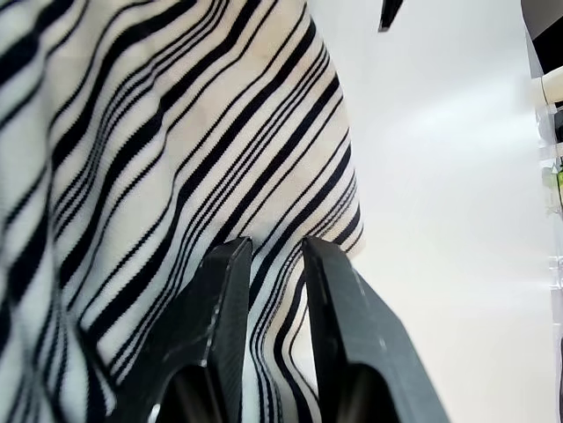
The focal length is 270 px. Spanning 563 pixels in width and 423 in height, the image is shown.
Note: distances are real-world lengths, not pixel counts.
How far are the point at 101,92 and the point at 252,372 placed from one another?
0.329ft

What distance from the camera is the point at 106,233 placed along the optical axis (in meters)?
0.071

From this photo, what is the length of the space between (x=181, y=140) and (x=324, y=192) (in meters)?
0.060

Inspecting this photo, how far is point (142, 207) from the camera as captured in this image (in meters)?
0.075

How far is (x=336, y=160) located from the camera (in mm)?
119

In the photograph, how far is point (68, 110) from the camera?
6.7 centimetres

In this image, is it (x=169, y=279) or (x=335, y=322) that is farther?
(x=169, y=279)

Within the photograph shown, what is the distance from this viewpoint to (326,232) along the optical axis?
0.117m

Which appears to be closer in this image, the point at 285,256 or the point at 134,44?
the point at 134,44

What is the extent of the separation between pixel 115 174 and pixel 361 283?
0.234ft

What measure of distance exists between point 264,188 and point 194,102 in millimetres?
38

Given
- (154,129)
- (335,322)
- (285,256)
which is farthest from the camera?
(285,256)

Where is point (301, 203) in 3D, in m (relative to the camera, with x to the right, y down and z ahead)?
(0.008, -0.010, 0.111)

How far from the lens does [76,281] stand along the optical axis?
0.068 metres

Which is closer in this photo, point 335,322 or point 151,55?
point 335,322

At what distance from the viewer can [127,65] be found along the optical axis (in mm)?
77

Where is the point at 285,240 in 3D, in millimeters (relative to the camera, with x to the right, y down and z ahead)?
(2, 6, 108)

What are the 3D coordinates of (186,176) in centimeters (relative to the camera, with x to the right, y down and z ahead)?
(-3.2, -1.7, 9.0)

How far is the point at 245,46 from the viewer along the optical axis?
0.098m

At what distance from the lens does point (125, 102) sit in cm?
7.5

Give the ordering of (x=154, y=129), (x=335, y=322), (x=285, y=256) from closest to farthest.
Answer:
(x=335, y=322)
(x=154, y=129)
(x=285, y=256)

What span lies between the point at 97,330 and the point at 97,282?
1.2 centimetres

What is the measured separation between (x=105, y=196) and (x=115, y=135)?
1.7cm
